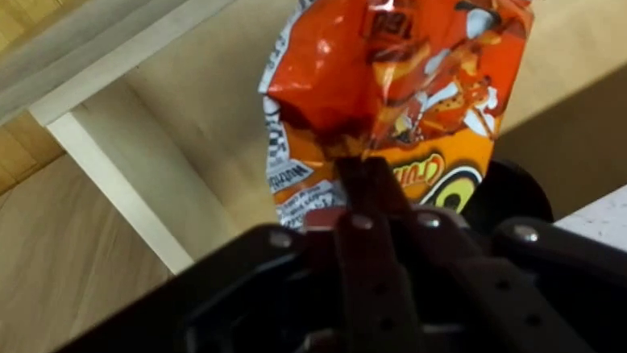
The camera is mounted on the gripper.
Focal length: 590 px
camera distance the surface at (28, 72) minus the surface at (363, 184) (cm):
6.5
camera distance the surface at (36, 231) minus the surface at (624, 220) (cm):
49.6
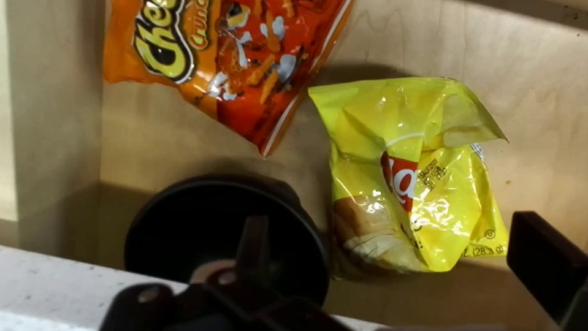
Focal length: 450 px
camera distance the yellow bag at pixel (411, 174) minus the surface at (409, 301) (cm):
-6.7
